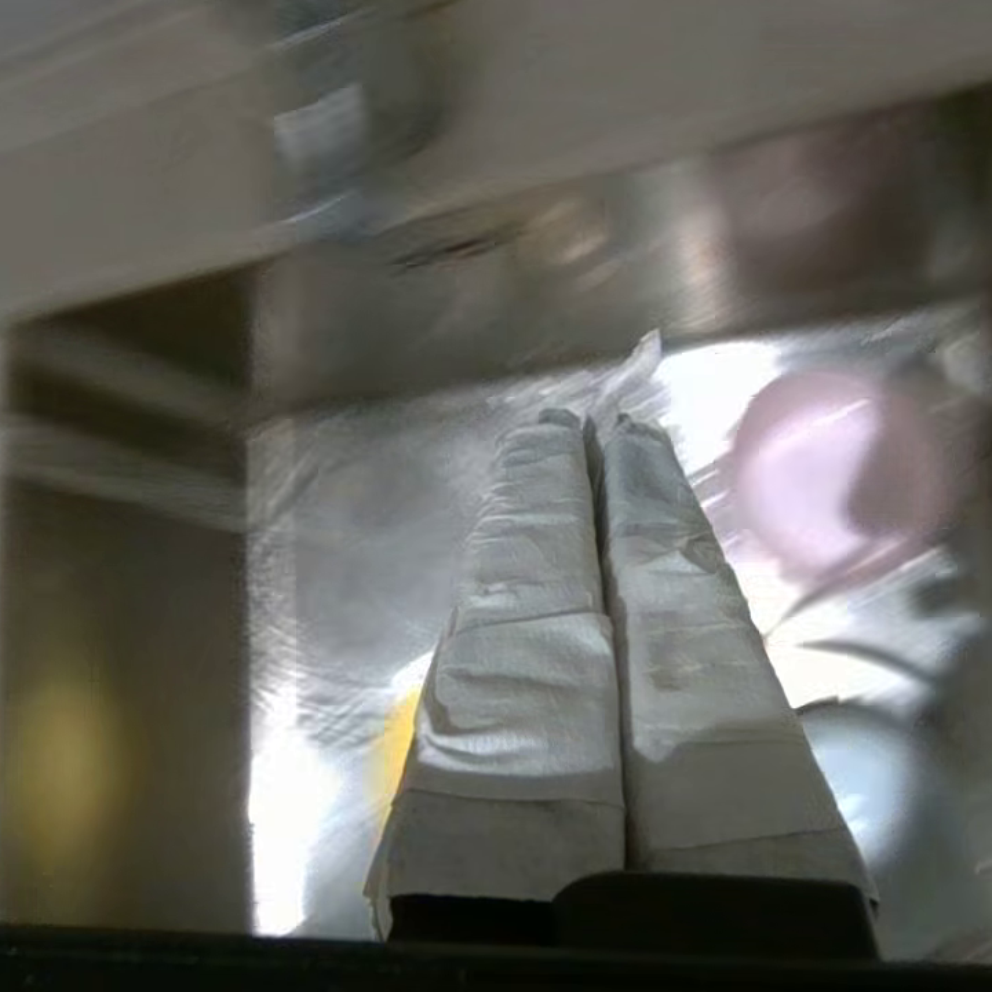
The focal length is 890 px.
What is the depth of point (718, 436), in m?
0.494
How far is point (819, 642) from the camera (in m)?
0.468
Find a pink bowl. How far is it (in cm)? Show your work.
Position in the image: (841, 470)
Edges: (813, 371), (865, 579)
Span in the image = √((865 − 813)² + (579 − 371)²) = 214 px
Actual span ≈ 11.4 cm
Distance from the camera = focal length × actual span / span in the image = 890 × 11.4 / 214 = 47.4 cm
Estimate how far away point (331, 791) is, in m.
0.556
